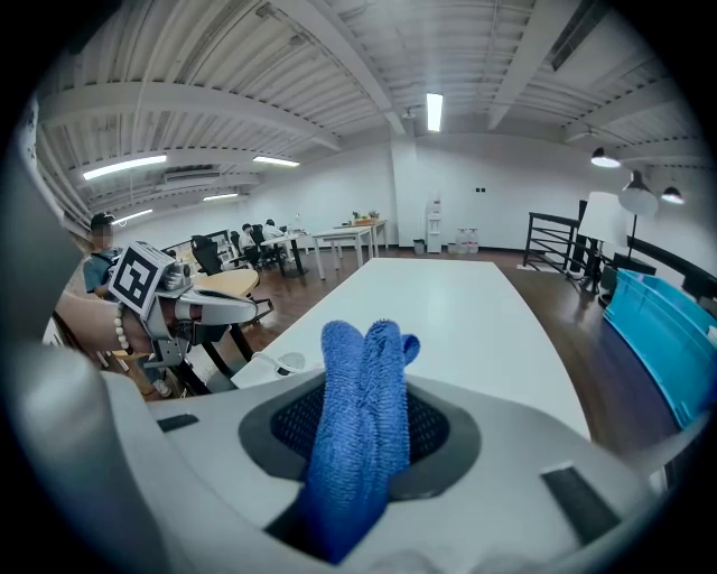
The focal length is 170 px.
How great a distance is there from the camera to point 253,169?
3.880 meters

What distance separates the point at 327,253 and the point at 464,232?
319.7 centimetres

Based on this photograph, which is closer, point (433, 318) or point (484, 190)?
point (433, 318)

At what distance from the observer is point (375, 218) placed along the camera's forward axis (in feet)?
11.760

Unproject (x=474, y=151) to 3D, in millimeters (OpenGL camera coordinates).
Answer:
(2167, 2543, -2354)

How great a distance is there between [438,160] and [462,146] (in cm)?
56.0

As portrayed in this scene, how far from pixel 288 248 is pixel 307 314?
167.50 inches

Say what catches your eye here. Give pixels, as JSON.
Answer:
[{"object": "folded blue cloth", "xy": [361, 414]}]

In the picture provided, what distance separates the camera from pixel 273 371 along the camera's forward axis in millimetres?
268

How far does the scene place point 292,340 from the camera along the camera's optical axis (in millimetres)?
358

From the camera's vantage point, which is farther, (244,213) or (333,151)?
(244,213)

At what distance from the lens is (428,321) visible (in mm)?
371

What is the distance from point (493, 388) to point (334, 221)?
4468 millimetres

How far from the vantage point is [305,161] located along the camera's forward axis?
3765mm

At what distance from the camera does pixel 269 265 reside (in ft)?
13.440

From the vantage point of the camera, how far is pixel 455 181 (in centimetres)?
276.1

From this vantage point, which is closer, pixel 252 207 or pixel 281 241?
pixel 281 241

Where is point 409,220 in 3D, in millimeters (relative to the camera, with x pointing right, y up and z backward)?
(1026, 1369, -3370)
